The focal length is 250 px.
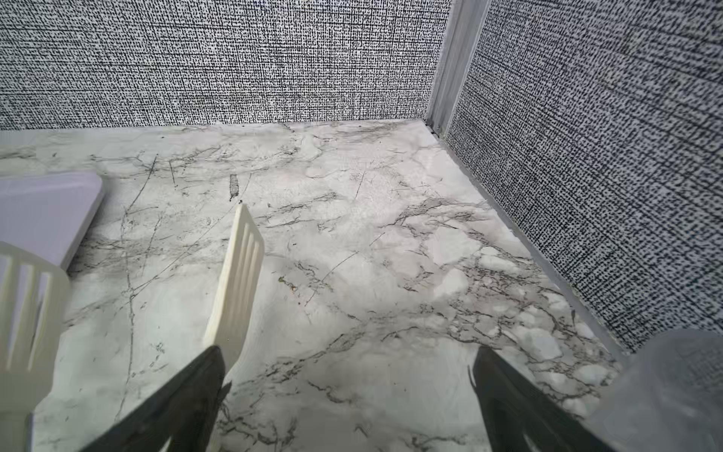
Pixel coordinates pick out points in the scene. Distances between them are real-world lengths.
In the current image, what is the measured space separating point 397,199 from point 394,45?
220 millimetres

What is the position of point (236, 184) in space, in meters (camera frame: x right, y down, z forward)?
(-0.133, -0.037, 0.292)

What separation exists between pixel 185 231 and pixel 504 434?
0.265 m

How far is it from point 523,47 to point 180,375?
17.42 inches

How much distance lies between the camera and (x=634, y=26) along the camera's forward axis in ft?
0.726

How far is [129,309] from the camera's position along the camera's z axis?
0.185m

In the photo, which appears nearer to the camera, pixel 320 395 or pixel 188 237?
pixel 320 395

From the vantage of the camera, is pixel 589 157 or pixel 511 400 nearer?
pixel 511 400

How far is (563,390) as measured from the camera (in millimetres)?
166

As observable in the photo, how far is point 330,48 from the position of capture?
34.9cm

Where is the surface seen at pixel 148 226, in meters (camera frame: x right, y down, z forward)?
(-0.193, 0.007, 0.240)

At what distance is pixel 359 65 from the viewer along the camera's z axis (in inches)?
14.44

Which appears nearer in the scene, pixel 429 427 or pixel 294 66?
pixel 429 427

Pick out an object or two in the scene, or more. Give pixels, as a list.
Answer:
- flat lilac tray (43, 211)

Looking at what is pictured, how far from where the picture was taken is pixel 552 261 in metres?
0.304

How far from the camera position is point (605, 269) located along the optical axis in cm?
24.9

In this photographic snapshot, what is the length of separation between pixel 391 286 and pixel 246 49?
33.9 centimetres

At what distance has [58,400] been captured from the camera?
0.146 meters
